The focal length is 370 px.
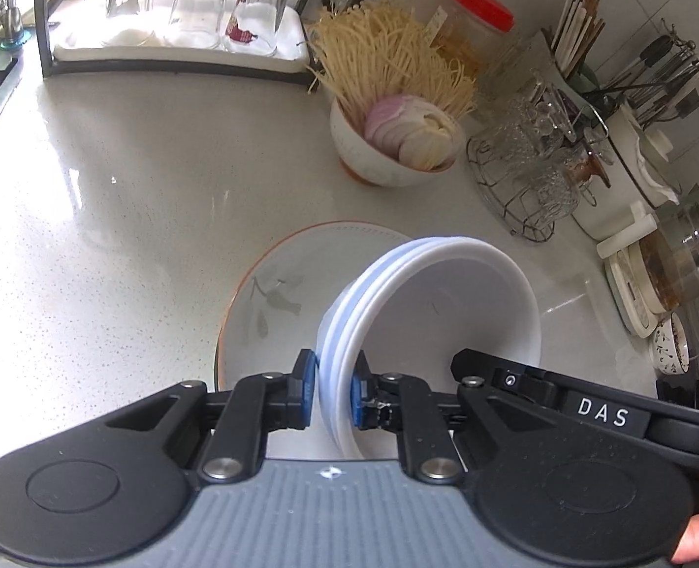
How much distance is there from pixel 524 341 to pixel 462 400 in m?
0.102

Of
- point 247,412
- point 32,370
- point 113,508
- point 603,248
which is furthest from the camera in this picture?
point 603,248

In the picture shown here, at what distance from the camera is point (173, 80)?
0.288 metres

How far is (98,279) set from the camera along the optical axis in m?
0.202

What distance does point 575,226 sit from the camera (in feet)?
1.732

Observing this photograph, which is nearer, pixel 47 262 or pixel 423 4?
pixel 47 262

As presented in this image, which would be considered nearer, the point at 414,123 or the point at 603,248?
the point at 414,123

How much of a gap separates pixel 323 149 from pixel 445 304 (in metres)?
0.210

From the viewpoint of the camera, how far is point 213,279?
240mm

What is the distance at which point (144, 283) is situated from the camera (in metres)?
0.217

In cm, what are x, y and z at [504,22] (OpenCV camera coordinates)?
(20.1, -32.7, 35.0)

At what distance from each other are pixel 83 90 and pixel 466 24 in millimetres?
438

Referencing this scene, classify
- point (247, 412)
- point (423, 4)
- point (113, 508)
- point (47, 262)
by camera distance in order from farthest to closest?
point (423, 4) → point (47, 262) → point (247, 412) → point (113, 508)

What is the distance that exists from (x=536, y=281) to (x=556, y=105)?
8.27 inches

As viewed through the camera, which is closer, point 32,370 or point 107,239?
point 32,370

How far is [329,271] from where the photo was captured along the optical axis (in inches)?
9.92

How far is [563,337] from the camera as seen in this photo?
15.57 inches

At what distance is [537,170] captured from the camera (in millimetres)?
354

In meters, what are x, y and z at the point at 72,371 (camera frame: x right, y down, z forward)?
(-0.167, 0.055, 0.173)

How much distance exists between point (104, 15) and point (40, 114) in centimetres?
14.4

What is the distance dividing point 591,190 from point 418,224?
361 mm

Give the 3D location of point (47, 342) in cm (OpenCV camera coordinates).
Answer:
(-18.6, 3.8, 17.1)

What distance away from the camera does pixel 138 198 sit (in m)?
0.234
